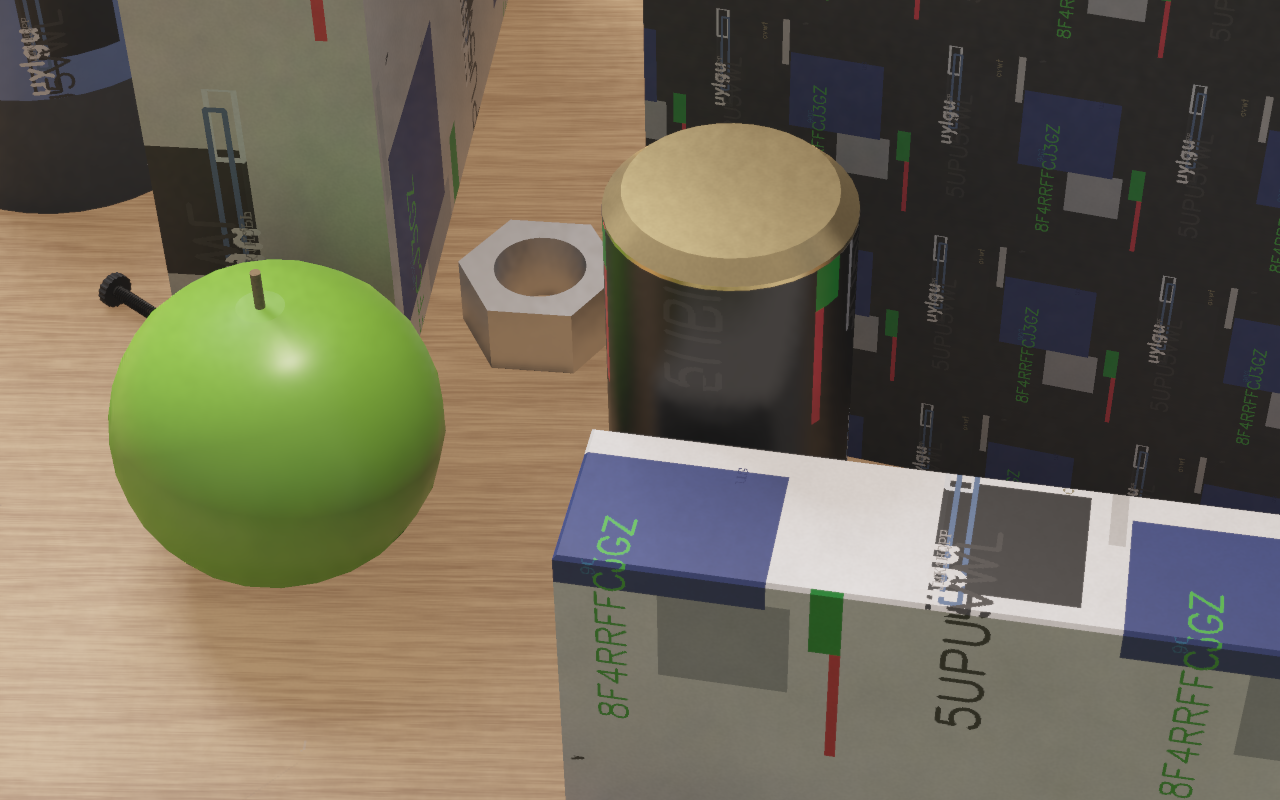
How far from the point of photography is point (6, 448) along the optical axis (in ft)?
2.173

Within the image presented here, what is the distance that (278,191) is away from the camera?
0.632 m

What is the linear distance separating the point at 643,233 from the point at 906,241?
0.111 meters

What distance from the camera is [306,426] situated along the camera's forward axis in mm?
576

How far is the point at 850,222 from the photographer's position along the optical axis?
1.693 ft

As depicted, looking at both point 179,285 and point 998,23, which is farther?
point 179,285

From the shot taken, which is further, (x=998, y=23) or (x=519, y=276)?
(x=519, y=276)

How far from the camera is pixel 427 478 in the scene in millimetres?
605

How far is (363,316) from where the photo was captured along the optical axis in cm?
59.4

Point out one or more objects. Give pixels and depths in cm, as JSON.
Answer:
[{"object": "nut", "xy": [527, 274], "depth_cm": 69.8}]

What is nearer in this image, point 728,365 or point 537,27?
point 728,365

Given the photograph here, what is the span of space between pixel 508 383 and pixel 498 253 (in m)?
0.036

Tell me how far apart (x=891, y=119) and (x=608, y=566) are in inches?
5.46

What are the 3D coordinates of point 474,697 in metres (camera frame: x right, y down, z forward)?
(-0.039, 0.070, 0.597)

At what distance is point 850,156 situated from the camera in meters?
0.590

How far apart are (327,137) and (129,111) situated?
124 mm

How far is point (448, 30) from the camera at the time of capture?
0.706 meters

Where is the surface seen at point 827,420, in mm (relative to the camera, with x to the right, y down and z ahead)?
(40, 4, 541)
